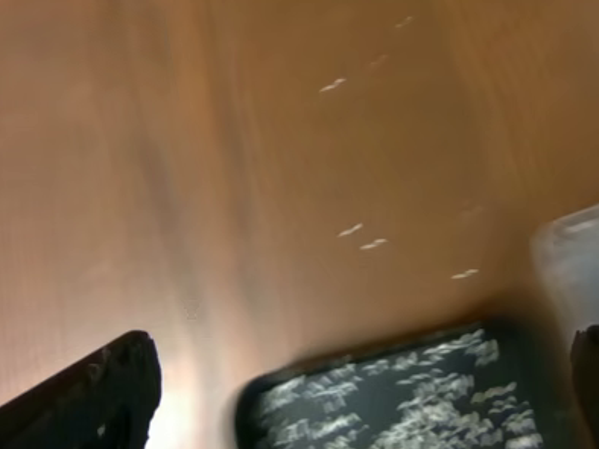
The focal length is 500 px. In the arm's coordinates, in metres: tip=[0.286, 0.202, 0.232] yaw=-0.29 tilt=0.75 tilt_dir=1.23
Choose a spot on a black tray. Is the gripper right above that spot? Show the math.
Black tray: at (452, 391)
Going straight down, the gripper lands at: (341, 337)
Offset right in the picture ≈ 0.073 m
Offset up in the picture ≈ -0.034 m
Picture right, in the arm's axes = (cos(yaw), sin(yaw)) = (cos(-0.29), sin(-0.29)) = (0.958, -0.286)
Picture up, in the arm's axes = (-sin(yaw), cos(yaw)) = (0.286, 0.958)
Move = offset right * picture right + offset up * picture up = 0.073 * (0.958, -0.286) + (-0.034) * (0.286, 0.958) = (0.060, -0.053) m
New position = tip + move = (0.286, 0.202) + (0.060, -0.053) = (0.346, 0.149) m
Distance to move = sqrt(0.060^2 + (-0.053)^2) = 0.080 m
Lined up (within 0.02 m)? 0.080 >= 0.02, so no
